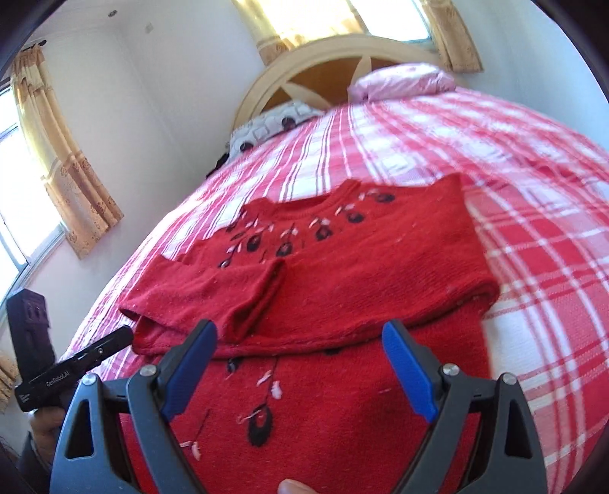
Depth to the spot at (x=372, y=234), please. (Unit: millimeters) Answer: 205
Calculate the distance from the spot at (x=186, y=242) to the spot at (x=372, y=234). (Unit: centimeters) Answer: 39.5
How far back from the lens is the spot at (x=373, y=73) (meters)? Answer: 0.959
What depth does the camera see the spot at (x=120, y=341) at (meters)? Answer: 0.155
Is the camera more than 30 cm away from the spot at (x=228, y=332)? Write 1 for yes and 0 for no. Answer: 0
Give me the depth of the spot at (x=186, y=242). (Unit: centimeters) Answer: 45.6
